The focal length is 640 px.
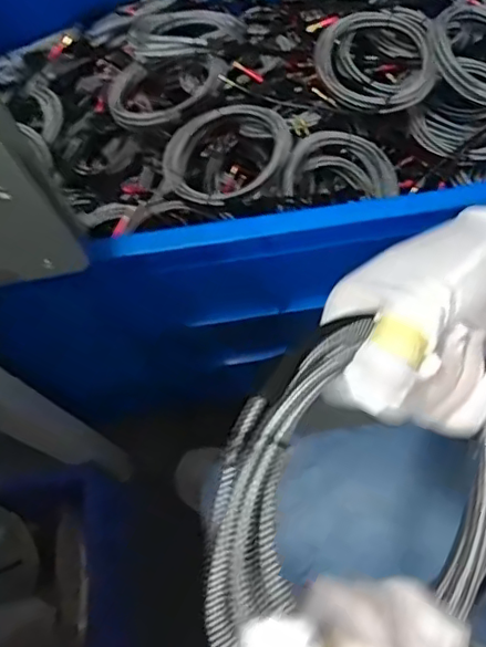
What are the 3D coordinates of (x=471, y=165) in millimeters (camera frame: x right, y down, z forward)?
(283, -197, 744)

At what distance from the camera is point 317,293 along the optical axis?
744 mm

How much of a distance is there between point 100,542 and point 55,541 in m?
0.06

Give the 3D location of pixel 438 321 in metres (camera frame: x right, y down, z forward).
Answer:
(0.079, -0.001, 0.247)

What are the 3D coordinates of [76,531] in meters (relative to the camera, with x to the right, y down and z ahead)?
(-0.213, 0.272, 0.919)

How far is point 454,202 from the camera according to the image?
0.57 m

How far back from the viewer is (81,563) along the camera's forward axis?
0.90 metres

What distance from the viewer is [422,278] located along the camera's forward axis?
9.99 inches

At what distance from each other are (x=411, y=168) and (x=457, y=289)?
0.54m

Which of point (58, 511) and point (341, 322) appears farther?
point (58, 511)

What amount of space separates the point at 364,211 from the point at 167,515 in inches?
24.19

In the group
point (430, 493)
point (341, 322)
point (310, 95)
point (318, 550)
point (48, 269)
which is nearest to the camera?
point (341, 322)

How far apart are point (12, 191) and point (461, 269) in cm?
19.4

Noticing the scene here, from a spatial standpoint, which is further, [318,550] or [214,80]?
[214,80]

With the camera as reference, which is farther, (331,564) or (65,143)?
(65,143)

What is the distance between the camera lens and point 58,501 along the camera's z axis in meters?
0.93

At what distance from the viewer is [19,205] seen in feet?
0.97

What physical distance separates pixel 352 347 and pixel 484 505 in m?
0.10

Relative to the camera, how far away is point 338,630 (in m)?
0.24

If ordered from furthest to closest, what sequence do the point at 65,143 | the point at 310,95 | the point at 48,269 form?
the point at 65,143 → the point at 310,95 → the point at 48,269

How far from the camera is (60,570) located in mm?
905

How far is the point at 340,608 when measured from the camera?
24.8 centimetres

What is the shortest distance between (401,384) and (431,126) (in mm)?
611
